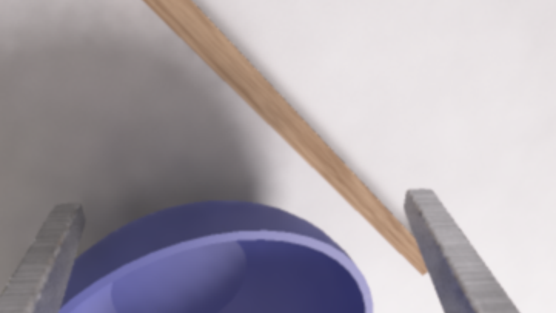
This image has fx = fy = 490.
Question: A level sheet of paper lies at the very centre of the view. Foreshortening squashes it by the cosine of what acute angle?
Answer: 40 degrees

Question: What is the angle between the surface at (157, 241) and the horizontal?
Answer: 88 degrees

